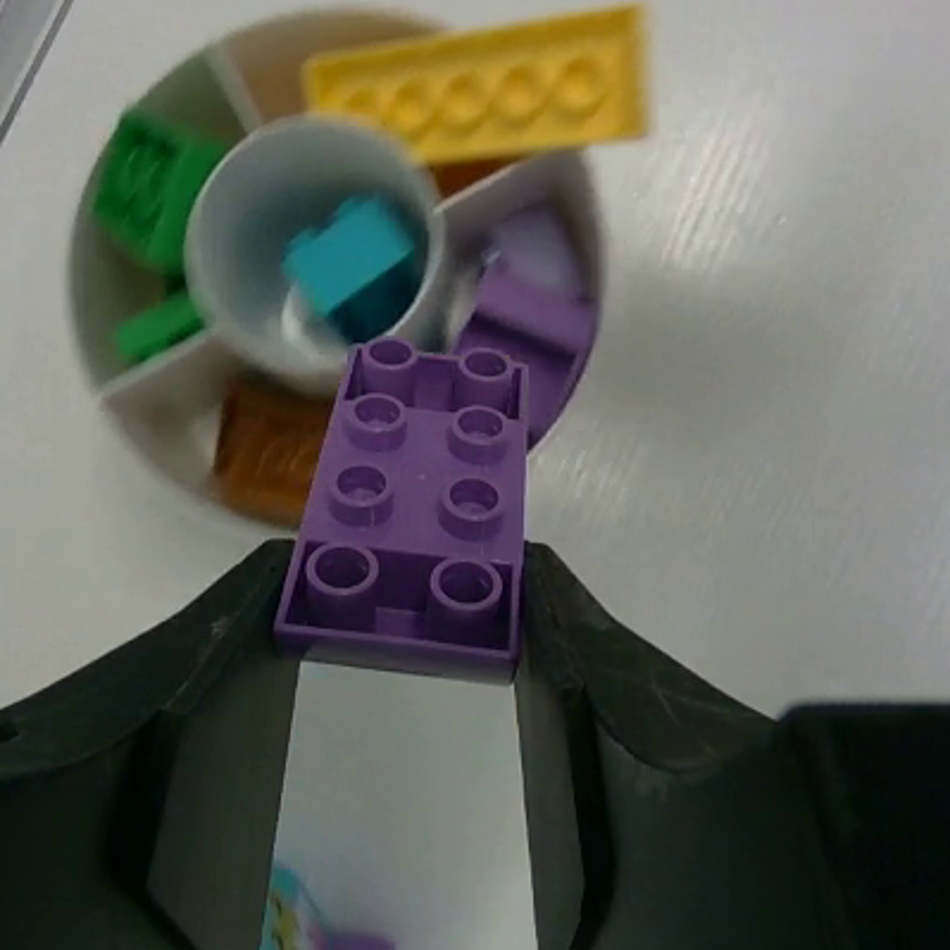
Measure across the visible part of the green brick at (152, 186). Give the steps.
Real span ≈ 3.4 cm
Edge pixels: (129, 251), (174, 128)
Span in the image = √((174 - 129)² + (251 - 128)²) = 131 px
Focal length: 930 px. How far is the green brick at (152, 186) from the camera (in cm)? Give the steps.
Depth = focal length · real span / span in the image = 930 · 3.4 / 131 = 24.1 cm
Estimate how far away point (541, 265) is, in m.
0.26
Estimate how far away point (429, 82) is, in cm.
24.7
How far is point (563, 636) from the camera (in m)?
0.10
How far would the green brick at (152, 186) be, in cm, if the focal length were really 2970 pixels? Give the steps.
Depth = focal length · real span / span in the image = 2970 · 3.4 / 131 = 77.1 cm
